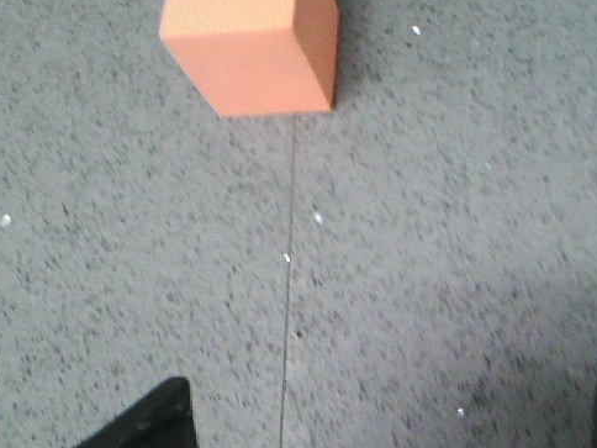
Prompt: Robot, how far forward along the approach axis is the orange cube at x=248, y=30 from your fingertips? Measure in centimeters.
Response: 17.4 cm from the fingertips.

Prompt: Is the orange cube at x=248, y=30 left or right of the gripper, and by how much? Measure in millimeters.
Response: Roughly 61 mm left.

